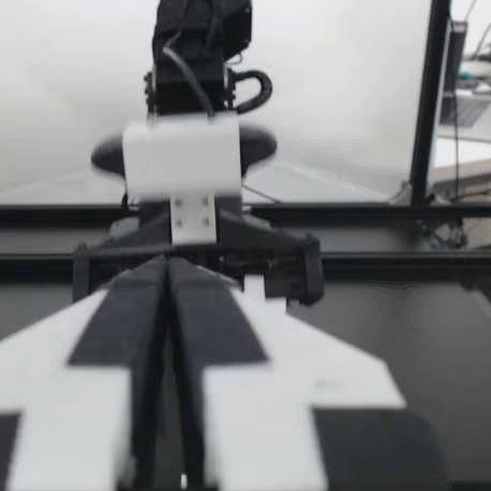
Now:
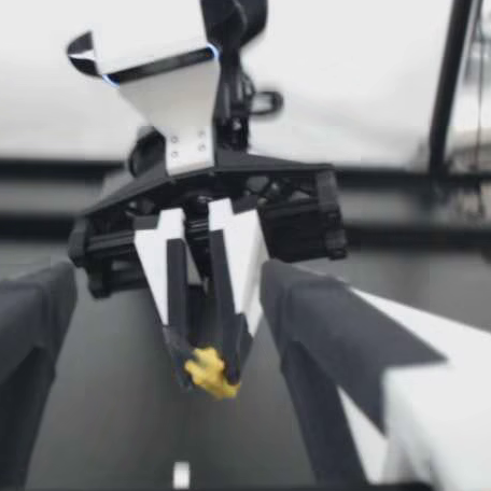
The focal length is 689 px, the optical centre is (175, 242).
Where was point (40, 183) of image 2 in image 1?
[51, 228]
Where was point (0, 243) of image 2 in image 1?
[16, 285]
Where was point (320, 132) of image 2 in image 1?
[309, 172]
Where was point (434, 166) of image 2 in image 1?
[416, 201]
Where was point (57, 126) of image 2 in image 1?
[65, 175]
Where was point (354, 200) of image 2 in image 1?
[340, 233]
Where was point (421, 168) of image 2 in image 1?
[404, 202]
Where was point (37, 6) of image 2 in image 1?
[44, 67]
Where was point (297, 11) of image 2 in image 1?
[282, 62]
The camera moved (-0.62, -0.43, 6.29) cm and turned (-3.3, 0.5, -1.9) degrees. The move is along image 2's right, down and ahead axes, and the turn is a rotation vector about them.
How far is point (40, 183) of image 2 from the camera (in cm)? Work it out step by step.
Same point in image 1: (51, 228)
Lens distortion: small
Without the rotation = (51, 228) rotated by (3.3, -0.5, 1.9) degrees = (46, 184)
Parallax in x = 46 − 40 = 6 px, too small to triangulate
Depth by eye ≈ 83.5 cm
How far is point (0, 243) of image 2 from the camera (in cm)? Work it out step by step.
Same point in image 1: (16, 285)
Lens distortion: small
Without the rotation = (16, 285) rotated by (3.3, -0.5, 1.9) degrees = (9, 240)
Parallax in x = 9 − 0 = 9 px, too small to triangulate
Depth by eye ≈ 68.8 cm
